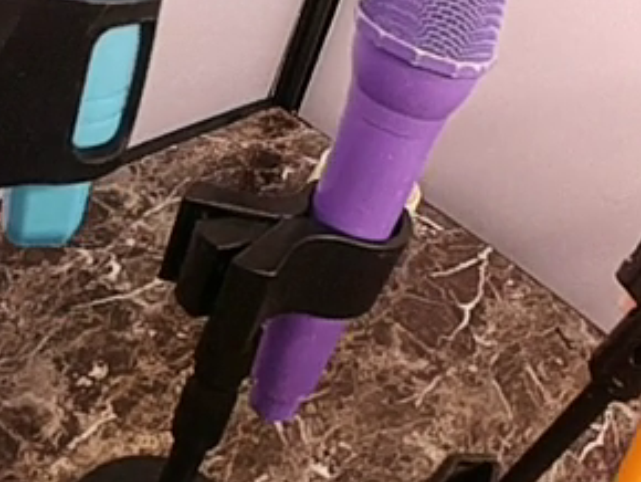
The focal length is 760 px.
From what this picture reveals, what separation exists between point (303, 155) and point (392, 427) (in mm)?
355

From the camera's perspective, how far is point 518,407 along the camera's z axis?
616 mm

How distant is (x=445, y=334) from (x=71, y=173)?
1.749ft

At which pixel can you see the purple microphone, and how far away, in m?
(390,120), 0.253 m

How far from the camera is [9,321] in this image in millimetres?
491

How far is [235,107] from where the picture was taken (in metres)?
0.884

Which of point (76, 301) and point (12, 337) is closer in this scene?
point (12, 337)

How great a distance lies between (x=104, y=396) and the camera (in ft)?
1.550

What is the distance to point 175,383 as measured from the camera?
0.503 metres

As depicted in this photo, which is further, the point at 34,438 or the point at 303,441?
the point at 303,441

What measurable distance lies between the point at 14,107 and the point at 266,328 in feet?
0.673

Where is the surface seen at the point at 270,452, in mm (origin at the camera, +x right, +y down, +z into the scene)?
(-31, 139, 488)

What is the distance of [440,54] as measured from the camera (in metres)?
0.232

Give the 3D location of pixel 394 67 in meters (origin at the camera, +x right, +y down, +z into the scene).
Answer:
(0.024, -0.055, 0.238)

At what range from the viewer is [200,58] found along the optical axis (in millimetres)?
761

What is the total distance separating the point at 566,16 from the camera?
2.466 feet

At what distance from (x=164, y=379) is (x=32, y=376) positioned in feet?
0.300

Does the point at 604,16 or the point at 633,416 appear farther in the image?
the point at 604,16
